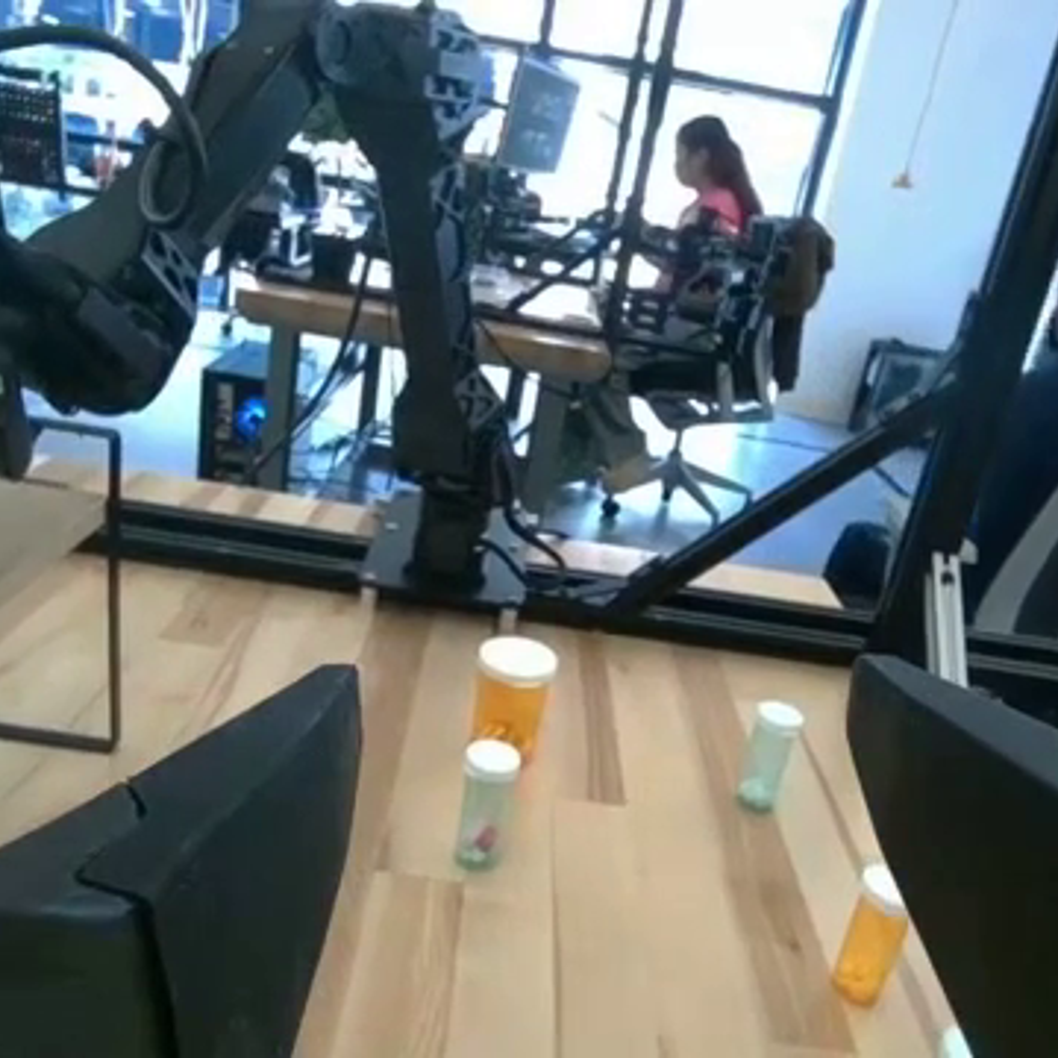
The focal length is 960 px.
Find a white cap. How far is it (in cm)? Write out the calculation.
Position in the image: (518, 659)
Opposite edges: (480, 662), (556, 662)
Span in pixels = 556 − 480 = 76 px
True span ≈ 4.5 cm
Distance = focal length × true span ÷ span in pixels = 960 × 4.5 ÷ 76 = 56.8 cm
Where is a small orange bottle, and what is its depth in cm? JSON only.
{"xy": [877, 927], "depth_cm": 42.4}
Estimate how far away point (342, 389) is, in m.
3.194
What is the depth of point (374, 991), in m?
0.396
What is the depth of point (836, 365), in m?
4.546
